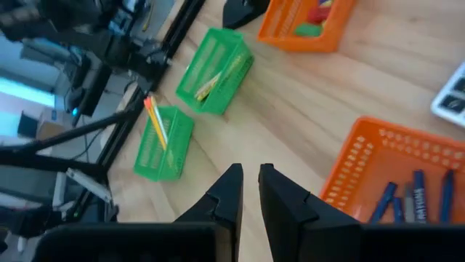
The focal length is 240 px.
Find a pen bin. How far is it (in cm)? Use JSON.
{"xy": [220, 54], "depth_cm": 49.0}
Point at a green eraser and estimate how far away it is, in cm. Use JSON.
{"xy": [307, 29], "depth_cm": 35.7}
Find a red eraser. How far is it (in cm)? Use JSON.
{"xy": [318, 14], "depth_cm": 34.9}
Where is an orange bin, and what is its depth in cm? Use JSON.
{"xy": [388, 150], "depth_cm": 25.0}
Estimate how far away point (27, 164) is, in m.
0.614
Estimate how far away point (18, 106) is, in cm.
356.7
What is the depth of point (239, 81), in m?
0.434
